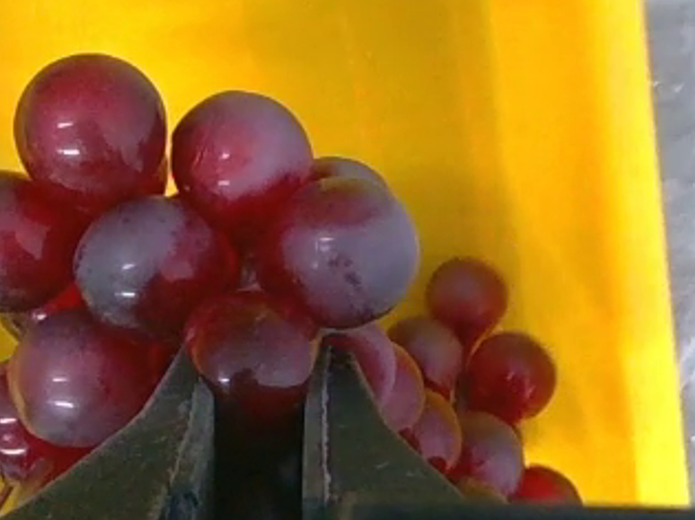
The range from the camera to the spot at 239,351 is 5 in.
Straight-line distance, the spot at 80,109 to the spot at 548,280: 5 in.
Comparing the spot at 693,23 and the spot at 338,461, the more distant object is the spot at 693,23.
The spot at 5,289 has a depth from the camera of 5 in.
The z-distance from the camera to the spot at 126,14 is 9 in.
